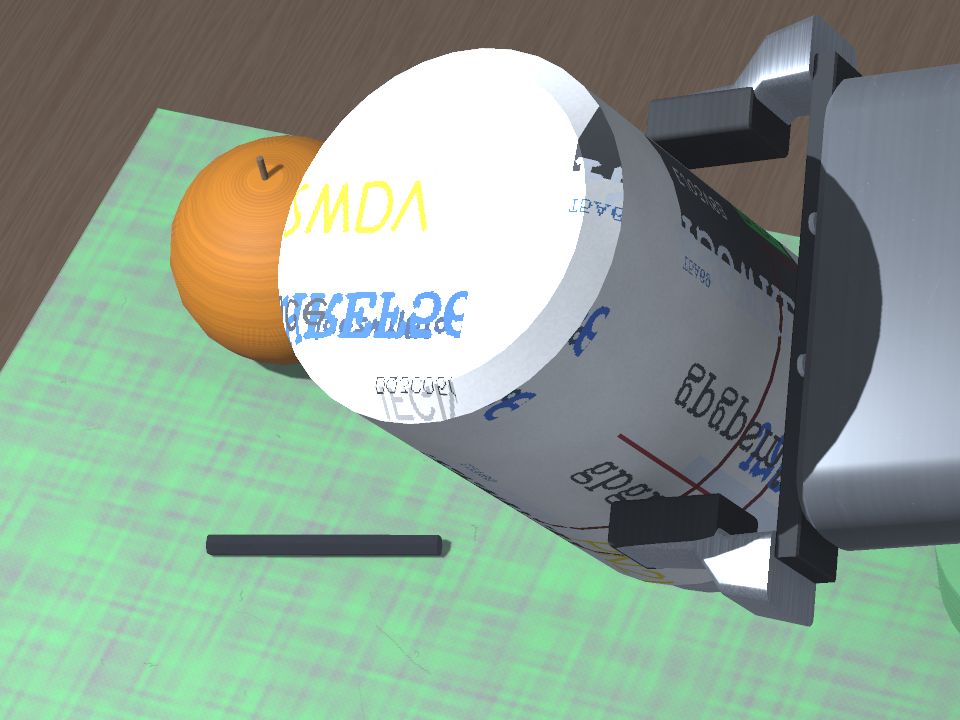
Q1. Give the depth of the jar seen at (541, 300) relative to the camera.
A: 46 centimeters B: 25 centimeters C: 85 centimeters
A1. C

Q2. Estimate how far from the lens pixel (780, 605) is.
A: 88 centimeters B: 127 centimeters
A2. A

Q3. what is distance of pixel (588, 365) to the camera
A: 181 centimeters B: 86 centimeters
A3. B

